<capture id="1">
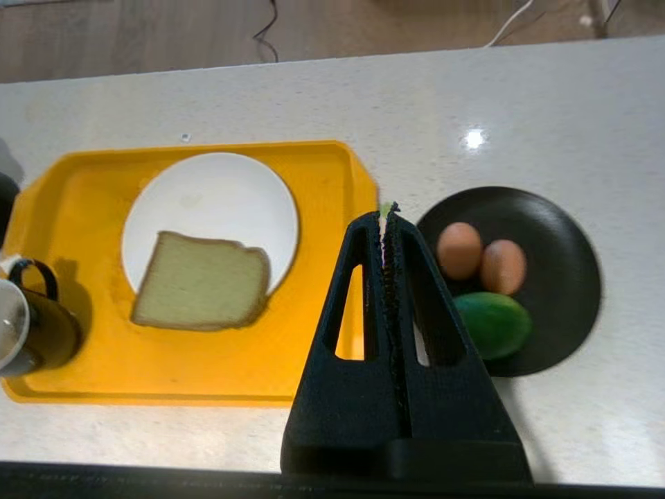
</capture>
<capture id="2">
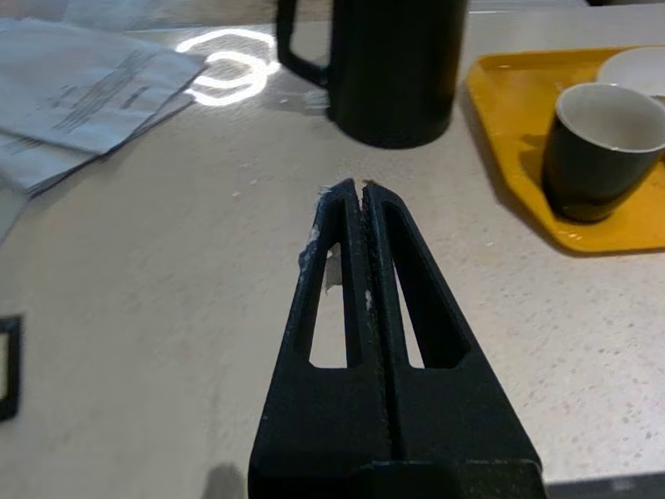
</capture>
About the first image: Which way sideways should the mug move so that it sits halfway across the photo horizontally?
right
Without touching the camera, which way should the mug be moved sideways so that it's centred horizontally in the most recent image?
left
